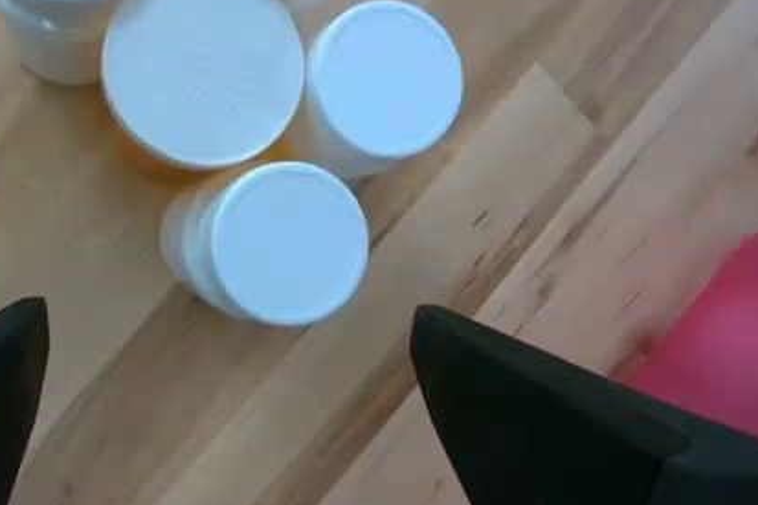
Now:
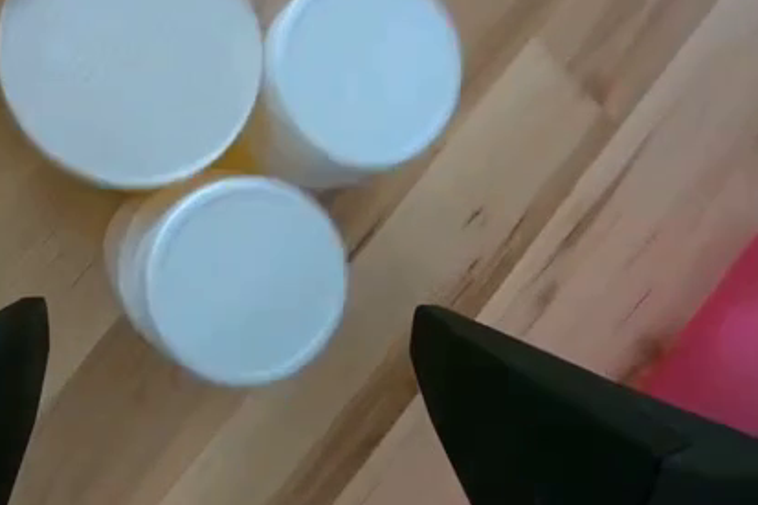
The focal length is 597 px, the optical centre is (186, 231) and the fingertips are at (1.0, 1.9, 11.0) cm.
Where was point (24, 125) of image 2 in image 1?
[119, 116]
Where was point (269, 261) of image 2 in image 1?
[309, 228]
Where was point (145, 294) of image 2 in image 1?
[210, 255]
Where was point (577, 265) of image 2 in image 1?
[574, 263]
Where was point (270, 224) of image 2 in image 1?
[310, 200]
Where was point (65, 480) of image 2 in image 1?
[121, 429]
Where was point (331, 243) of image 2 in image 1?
[358, 220]
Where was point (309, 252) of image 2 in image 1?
[340, 223]
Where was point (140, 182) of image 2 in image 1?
[207, 163]
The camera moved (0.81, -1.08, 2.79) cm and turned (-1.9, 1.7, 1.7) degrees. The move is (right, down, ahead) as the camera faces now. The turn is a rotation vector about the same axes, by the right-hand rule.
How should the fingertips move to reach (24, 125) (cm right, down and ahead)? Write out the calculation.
Same point in image 1: (119, 116)
Lens distortion: small
Without the rotation = (119, 116) rotated by (1.9, -1.7, -1.7) degrees = (97, 97)
Disparity in x = 97 - 24 = 73 px
Pixels from centre = 97 - 186 = -89 px
Depth = (focal length * move right - pixels from centre * move ahead) / disparity = (597 * 0.81 - (-89) * 2.79) / 73 = (483.57 - (-248.31)) / 73 = 731.88 / 73 = 10.0 cm
Right of the camera = (x - centre x) * depth / focal length = (24 - 186) * 10.0 / 597 = -2.7 cm
Down from the camera = (y - centre y) * depth / focal length = (125 - 231) * 10.0 / 597 = -1.8 cm
From the fingertips = (right, down, depth) - fingertips = (-2.7, -1.8, 10.0) - (1.0, 1.9, 11.0) = (-3.7, -3.7, -1.0) cm
If I closed now, would that point be between the fingertips? no
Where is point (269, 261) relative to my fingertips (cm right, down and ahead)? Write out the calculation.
Same point in image 1: (309, 228)
Lens distortion: small
Without the rotation = (309, 228) rotated by (1.9, -1.7, -1.7) degrees = (290, 205)
Disparity in y = 205 - 261 = -56 px
Pixels from centre = 205 - 231 = -26 px
Depth = (focal length * move down - pixels from centre * move ahead) / disparity = (597 * (-1.08) - (-26) * 2.79) / (-56) = (-644.76 - (-72.54)) / (-56) = -572.22 / (-56) = 10.2 cm
Right of the camera = (x - centre x) * depth / focal length = (269 - 186) * 10.2 / 597 = 1.4 cm
Down from the camera = (y - centre y) * depth / focal length = (261 - 231) * 10.2 / 597 = 0.5 cm
From the fingertips = (right, down, depth) - fingertips = (1.4, 0.5, 10.2) - (1.0, 1.9, 11.0) = (0.4, -1.4, -0.8) cm
If I closed now, would that point be between the fingertips? maybe
